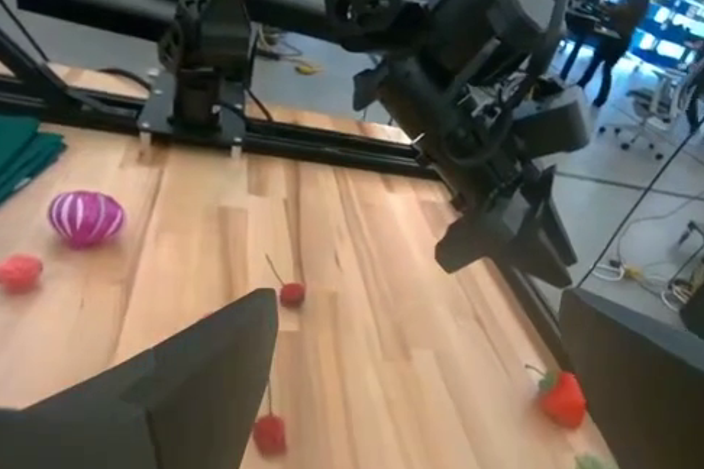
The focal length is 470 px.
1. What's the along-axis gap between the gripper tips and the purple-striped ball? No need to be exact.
Approx. 26 centimeters.
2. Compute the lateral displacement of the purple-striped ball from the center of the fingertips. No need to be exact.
About 25 centimeters left, I think.
